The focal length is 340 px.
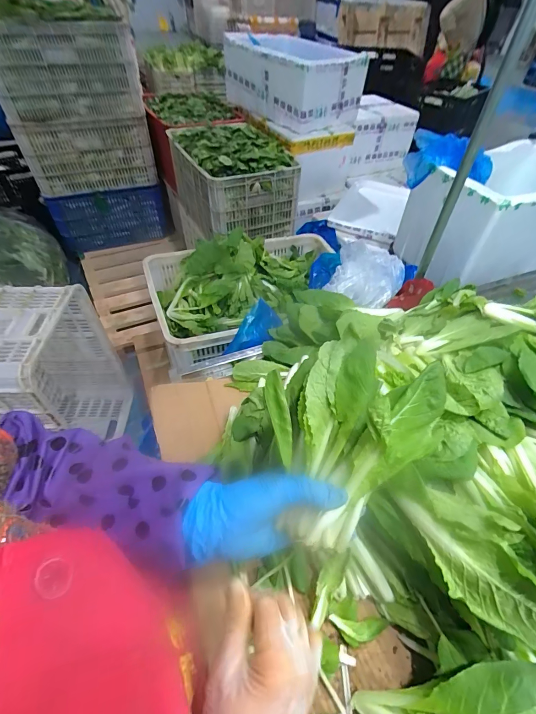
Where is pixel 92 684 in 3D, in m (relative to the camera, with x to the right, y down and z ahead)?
(-0.084, 0.158, 0.154)

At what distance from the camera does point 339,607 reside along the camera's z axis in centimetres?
38.7

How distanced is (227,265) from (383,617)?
87.3 centimetres

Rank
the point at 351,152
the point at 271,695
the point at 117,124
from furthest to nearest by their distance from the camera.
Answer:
1. the point at 351,152
2. the point at 117,124
3. the point at 271,695

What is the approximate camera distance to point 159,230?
2.091 meters

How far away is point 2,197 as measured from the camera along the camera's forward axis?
1831 millimetres

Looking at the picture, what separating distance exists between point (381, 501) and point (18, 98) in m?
1.826

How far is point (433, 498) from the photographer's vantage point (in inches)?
13.75

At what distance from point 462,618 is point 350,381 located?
29.8 cm

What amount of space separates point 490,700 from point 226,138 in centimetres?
173.0

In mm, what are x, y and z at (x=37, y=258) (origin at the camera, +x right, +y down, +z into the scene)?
(-1093, -457, 1731)

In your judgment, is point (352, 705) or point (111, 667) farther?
point (352, 705)

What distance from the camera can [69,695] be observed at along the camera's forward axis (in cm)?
14.6

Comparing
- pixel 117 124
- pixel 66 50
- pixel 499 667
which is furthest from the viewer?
pixel 117 124

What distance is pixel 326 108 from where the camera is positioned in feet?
5.598

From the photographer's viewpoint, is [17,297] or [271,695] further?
[17,297]

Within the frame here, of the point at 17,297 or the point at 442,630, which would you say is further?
the point at 17,297

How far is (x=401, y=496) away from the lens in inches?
14.34

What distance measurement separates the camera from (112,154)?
1.728 metres

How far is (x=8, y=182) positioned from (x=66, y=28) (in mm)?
769

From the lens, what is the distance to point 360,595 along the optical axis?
0.382 m

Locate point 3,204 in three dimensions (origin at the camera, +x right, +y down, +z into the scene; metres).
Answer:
(-1.326, -0.753, 1.859)

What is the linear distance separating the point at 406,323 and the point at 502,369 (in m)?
0.180
